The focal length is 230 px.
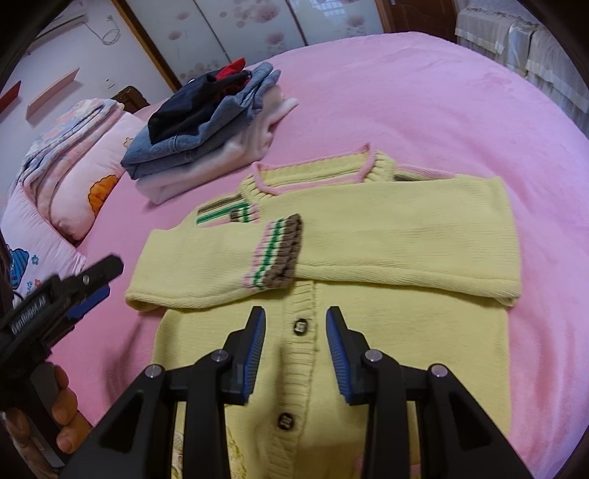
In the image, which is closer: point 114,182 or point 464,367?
point 464,367

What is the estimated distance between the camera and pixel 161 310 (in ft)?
0.727

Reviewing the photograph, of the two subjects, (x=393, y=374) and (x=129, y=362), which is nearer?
(x=393, y=374)

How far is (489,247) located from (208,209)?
293 millimetres

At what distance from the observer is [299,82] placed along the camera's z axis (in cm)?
47.4

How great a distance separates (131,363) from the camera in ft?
0.638

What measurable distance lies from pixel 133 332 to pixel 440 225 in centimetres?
35.0

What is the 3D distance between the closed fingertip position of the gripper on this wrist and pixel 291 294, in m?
0.046

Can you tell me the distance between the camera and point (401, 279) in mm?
145

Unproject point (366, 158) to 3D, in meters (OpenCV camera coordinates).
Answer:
(0.076, -0.101, 0.218)

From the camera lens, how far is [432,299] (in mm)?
133

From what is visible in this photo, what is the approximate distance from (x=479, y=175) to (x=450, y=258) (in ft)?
0.415

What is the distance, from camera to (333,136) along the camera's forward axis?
27.7cm

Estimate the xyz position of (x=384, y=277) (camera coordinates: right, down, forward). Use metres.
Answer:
(0.063, 0.017, 0.151)

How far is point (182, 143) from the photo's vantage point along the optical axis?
0.921ft

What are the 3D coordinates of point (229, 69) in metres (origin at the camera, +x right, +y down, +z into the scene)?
(-0.114, -0.316, 0.278)

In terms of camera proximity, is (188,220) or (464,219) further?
(188,220)

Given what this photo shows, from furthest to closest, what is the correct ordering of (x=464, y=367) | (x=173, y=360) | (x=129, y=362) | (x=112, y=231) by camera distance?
(x=112, y=231), (x=129, y=362), (x=173, y=360), (x=464, y=367)

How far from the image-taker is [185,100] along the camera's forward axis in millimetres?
255

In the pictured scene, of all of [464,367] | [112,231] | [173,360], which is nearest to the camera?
[464,367]

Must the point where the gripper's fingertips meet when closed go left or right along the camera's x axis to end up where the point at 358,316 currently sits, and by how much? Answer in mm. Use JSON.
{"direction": "right", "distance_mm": 42}

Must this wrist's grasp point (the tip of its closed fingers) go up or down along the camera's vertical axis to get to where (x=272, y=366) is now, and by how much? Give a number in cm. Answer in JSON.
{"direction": "down", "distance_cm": 4.5}

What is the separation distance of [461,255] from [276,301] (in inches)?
5.85

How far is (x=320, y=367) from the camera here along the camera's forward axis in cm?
13.7

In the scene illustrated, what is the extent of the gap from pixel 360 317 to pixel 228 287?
11.2cm

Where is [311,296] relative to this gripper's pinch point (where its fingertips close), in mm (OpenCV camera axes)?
(11, -4, 38)

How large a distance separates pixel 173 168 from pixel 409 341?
1.317 ft
